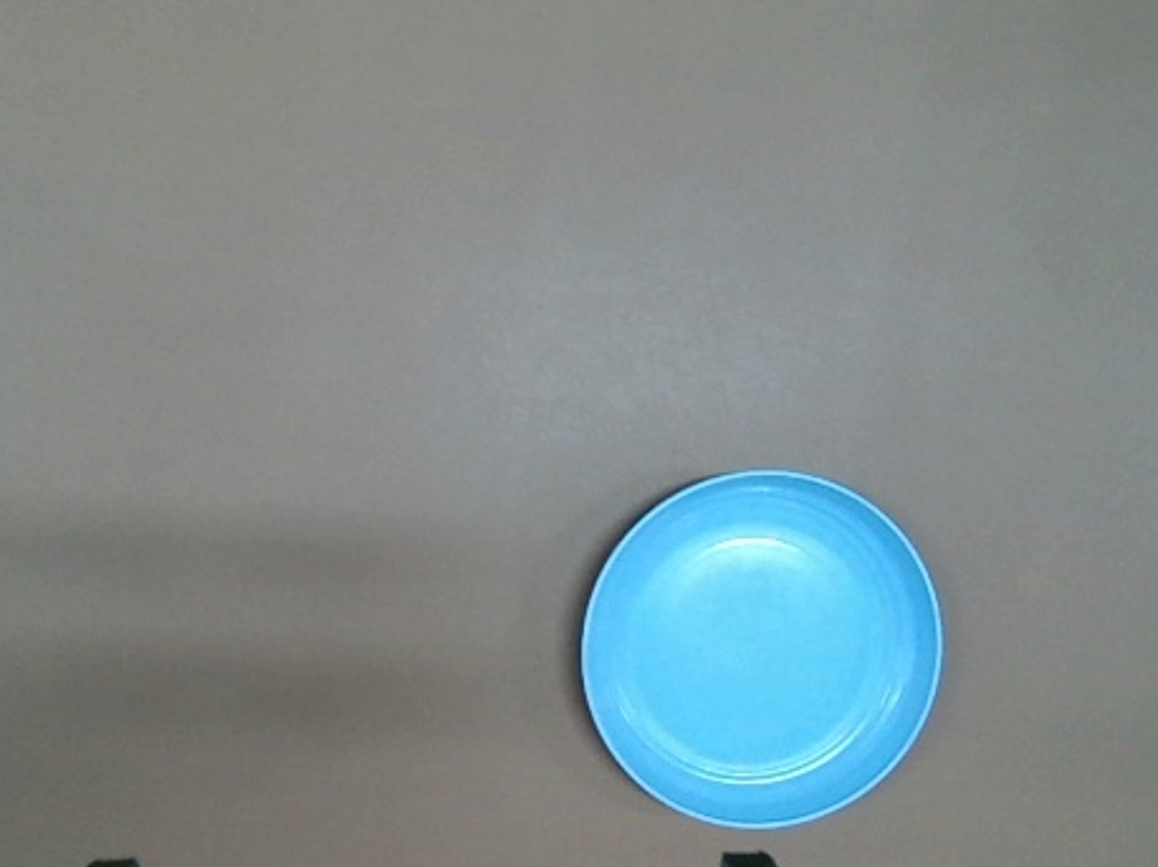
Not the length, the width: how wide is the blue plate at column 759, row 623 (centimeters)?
approximately 19.5 cm

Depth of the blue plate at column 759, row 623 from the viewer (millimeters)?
approximately 546 mm

